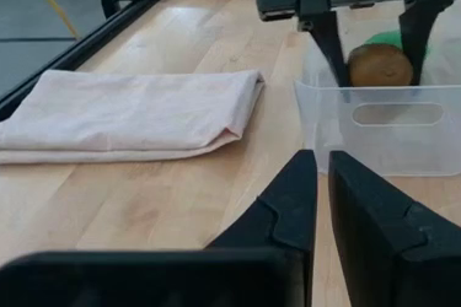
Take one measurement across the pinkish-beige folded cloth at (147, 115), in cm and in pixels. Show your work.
Physical size ≈ 22.3 cm
Endpoints: (10, 117), (252, 114)
Apparent size = √((252 - 10)² + (117 - 114)²) = 242 px
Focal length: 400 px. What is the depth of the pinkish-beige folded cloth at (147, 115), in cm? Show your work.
Distance from the camera = focal length · physical size / apparent size = 400 · 22.3 / 242 = 36.9 cm
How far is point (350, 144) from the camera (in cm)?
27.7
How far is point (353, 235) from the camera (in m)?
0.080
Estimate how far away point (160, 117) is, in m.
0.360
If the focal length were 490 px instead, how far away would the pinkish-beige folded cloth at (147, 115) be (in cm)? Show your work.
Distance from the camera = focal length · physical size / apparent size = 490 · 22.3 / 242 = 45.2 cm
